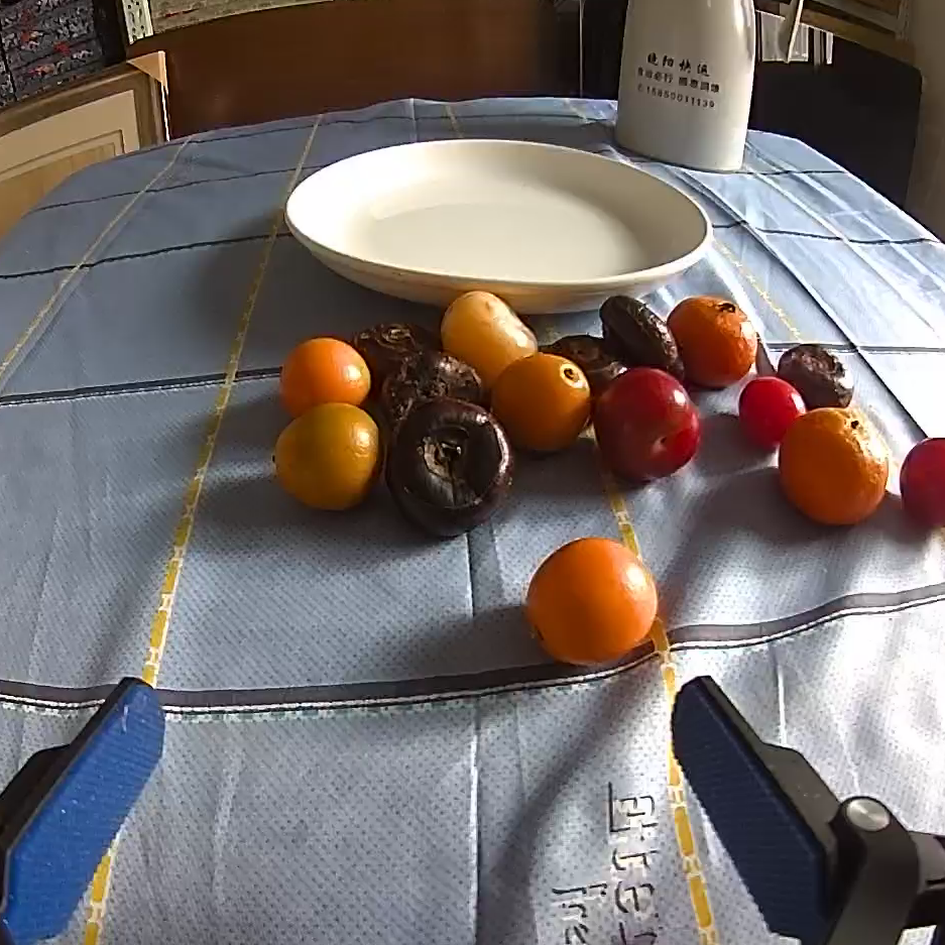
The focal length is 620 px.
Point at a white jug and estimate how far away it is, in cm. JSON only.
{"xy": [690, 18], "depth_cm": 39.9}
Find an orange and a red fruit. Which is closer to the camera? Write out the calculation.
Orange: at (589, 601), depth: about 15.9 cm
Red fruit: at (645, 424), depth: about 20.7 cm
Comparison: 15.9 < 20.7
Closer: orange
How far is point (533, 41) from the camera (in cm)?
102.6
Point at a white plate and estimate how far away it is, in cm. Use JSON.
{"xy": [551, 227], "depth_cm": 37.2}
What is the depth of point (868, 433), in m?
0.19
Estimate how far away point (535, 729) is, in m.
0.16
